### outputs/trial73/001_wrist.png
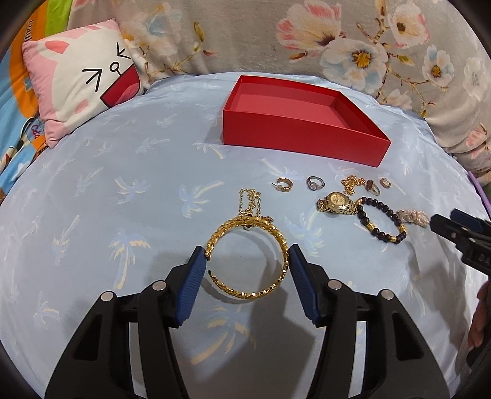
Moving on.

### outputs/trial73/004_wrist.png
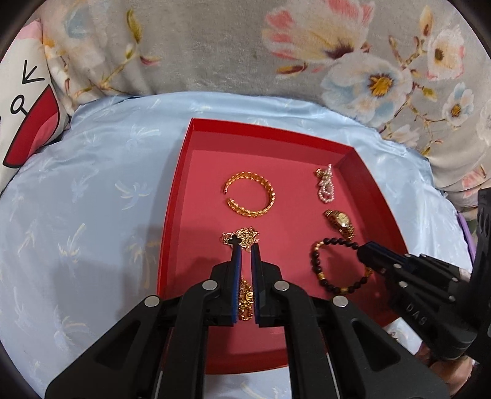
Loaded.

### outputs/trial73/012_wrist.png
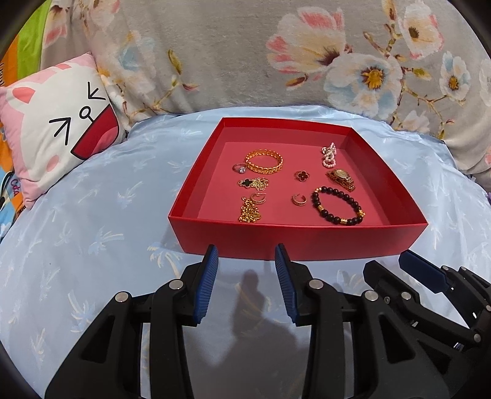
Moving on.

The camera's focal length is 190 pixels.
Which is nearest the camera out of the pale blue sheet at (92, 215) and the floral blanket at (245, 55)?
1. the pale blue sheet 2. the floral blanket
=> 1
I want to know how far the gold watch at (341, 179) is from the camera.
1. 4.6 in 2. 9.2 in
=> 2
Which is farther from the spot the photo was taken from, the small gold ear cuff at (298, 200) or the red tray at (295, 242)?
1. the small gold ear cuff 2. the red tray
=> 1
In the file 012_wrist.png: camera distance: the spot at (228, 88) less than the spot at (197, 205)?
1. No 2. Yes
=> 1
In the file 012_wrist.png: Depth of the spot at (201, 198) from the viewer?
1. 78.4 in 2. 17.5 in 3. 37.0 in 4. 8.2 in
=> 4
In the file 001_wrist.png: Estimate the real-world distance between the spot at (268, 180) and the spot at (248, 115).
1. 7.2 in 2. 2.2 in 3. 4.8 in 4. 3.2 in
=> 4
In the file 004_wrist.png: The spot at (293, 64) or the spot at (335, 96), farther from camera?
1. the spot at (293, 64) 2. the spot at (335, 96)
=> 2
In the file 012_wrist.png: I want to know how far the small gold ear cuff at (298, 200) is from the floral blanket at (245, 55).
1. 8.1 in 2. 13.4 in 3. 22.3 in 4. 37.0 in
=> 2
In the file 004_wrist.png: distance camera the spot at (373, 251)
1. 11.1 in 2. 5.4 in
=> 2
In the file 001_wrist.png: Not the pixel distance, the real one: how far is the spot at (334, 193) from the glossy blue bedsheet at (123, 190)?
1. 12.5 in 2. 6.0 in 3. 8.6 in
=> 3
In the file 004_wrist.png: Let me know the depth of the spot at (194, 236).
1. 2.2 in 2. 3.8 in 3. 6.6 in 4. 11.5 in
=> 3
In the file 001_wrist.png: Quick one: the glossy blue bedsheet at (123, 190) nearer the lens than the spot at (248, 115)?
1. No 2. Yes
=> 2
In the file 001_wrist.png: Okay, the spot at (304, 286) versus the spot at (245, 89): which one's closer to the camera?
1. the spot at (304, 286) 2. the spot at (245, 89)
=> 1
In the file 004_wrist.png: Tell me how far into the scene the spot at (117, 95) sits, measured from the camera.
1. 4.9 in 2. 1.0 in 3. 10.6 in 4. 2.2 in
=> 3
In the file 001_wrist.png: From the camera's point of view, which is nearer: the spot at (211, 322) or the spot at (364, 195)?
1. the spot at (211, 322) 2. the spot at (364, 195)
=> 1
